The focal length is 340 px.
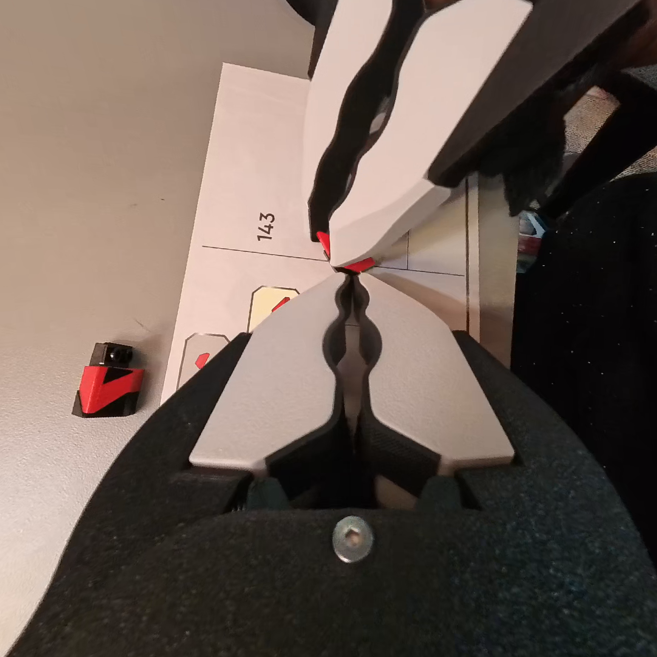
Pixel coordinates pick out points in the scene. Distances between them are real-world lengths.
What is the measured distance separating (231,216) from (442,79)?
0.10m

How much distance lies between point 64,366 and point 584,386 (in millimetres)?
234

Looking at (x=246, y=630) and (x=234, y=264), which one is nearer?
(x=246, y=630)

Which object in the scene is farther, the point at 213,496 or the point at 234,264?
the point at 234,264

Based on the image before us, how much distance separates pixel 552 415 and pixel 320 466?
0.05m

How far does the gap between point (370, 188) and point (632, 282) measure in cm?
17.9

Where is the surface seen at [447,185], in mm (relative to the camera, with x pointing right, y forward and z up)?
(34, 92, 41)

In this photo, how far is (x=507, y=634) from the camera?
0.140 feet

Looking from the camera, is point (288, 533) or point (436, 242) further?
point (436, 242)

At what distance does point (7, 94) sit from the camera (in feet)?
0.48

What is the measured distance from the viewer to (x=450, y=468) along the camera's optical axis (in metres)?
0.06

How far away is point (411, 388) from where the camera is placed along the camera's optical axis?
0.08 metres

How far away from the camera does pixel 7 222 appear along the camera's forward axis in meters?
0.14

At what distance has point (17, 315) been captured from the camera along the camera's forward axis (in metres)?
0.14

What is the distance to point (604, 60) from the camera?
6.3 cm

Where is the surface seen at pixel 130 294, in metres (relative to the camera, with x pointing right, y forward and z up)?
(-0.076, 0.139, 0.014)

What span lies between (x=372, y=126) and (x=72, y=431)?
0.16 metres

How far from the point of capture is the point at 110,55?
0.15m

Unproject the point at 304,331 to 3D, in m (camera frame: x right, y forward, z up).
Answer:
(-0.006, 0.097, 0.000)

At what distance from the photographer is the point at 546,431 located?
0.07 m

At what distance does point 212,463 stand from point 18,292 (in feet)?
0.40
